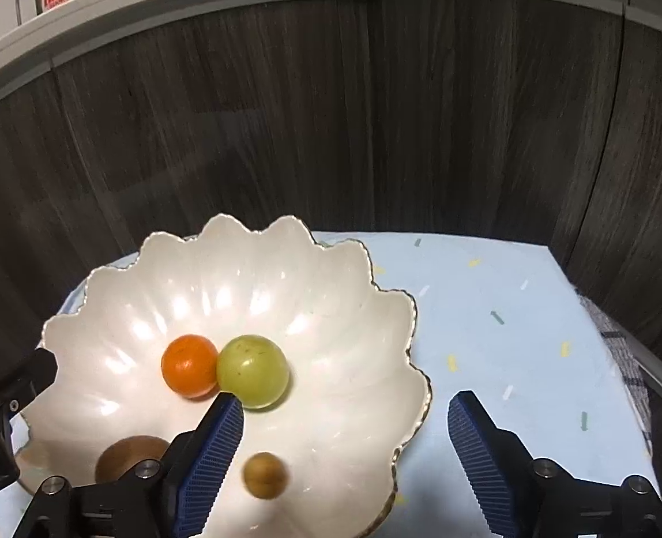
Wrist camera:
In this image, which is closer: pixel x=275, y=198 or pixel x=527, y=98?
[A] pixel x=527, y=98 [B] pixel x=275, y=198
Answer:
[A] pixel x=527, y=98
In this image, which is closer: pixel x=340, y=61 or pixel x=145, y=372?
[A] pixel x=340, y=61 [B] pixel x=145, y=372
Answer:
[B] pixel x=145, y=372
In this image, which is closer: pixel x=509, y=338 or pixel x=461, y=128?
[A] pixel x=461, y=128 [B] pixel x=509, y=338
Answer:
[B] pixel x=509, y=338
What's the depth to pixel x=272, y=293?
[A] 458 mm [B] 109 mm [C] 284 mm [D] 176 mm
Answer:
[C] 284 mm
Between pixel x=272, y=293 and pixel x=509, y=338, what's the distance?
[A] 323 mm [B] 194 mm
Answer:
[B] 194 mm
